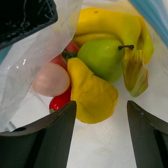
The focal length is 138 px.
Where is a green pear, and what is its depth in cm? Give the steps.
Position in the image: (101, 57)
Edges: (92, 71), (120, 42)
Apparent size = √((120 − 92)² + (71 − 42)²) = 40 px
Real size ≈ 5.3 cm
Distance = focal length × real size / apparent size = 138 × 5.3 / 40 = 18.3 cm
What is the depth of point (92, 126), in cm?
25.1
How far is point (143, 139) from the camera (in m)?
0.092
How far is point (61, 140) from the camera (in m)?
0.098
